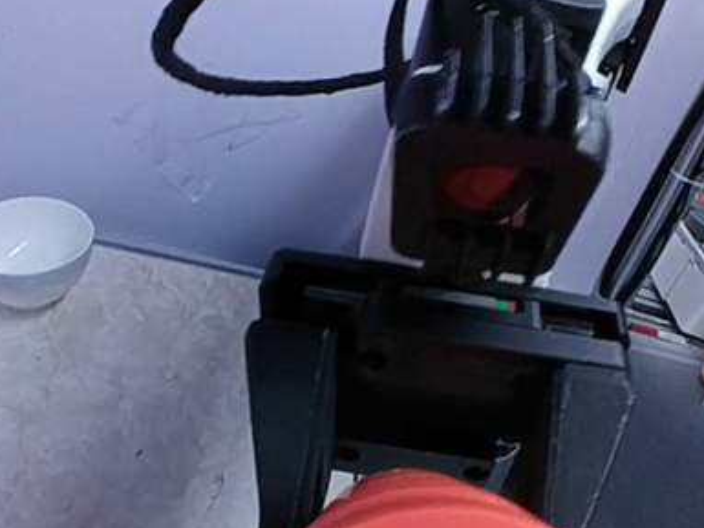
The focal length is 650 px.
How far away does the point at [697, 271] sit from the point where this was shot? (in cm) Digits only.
75
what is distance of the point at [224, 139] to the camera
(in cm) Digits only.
65
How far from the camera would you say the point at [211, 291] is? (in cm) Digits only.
60
